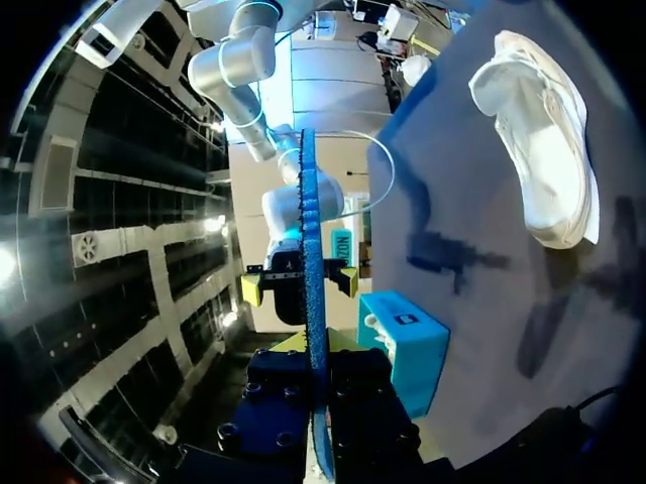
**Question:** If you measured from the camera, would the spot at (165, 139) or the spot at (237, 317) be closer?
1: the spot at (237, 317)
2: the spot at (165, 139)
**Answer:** 2

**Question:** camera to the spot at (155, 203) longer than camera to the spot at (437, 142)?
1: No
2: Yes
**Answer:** 2

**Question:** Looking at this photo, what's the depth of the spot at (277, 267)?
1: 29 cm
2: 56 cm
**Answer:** 1

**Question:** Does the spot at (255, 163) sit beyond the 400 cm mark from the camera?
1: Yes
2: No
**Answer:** 2

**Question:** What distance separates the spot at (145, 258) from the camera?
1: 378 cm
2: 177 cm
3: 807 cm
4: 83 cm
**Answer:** 1

